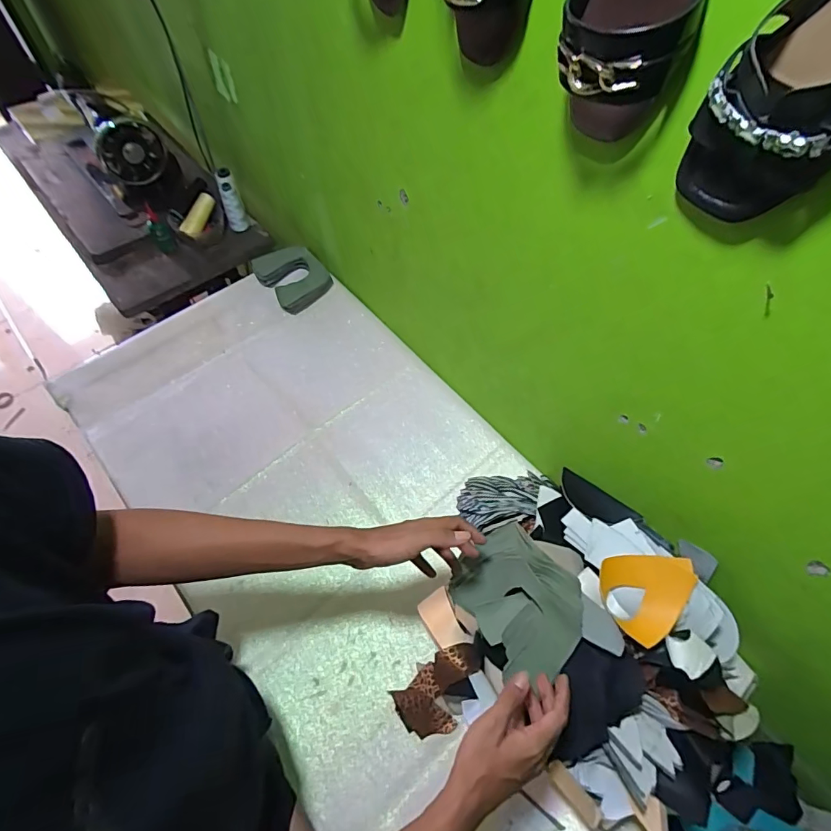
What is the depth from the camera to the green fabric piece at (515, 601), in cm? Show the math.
Edge pixels: (465, 560), (571, 655)
True size across the line of sight ≈ 18.9 cm
Apparent size = √((571 - 465)² + (655 - 560)²) = 142 px
Focal length ≈ 450 px
Depth = focal length × true size / apparent size = 450 × 18.9 / 142 = 59.9 cm
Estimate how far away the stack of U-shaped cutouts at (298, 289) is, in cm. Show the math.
Edge pixels: (264, 254), (310, 305)
True size across the line of sight ≈ 15.6 cm
Apparent size = √((310 - 264)² + (305 - 254)²) = 69 px
Depth = focal length × true size / apparent size = 450 × 15.6 / 69 = 101.7 cm
